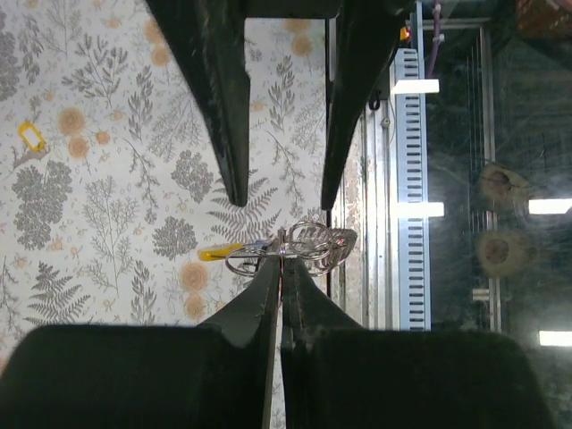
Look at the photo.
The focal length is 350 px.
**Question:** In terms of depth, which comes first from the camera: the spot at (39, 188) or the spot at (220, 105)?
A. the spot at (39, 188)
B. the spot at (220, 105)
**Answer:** B. the spot at (220, 105)

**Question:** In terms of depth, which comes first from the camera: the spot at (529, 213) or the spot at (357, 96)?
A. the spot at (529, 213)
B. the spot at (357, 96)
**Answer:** B. the spot at (357, 96)

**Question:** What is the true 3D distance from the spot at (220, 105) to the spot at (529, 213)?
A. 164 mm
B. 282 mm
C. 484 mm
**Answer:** C. 484 mm

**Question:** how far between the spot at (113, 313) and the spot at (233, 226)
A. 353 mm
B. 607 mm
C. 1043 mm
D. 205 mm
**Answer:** D. 205 mm

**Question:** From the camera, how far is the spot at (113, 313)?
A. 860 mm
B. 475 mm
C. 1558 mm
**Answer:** B. 475 mm

